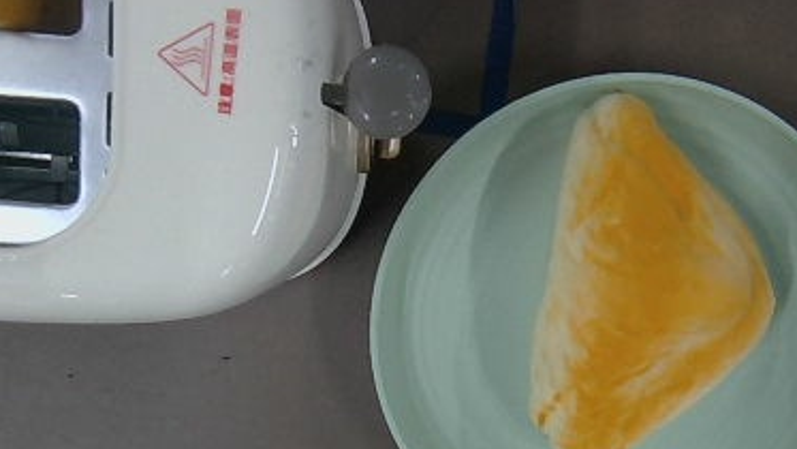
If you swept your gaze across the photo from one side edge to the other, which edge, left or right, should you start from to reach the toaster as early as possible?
left

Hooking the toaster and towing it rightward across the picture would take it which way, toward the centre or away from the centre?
toward the centre

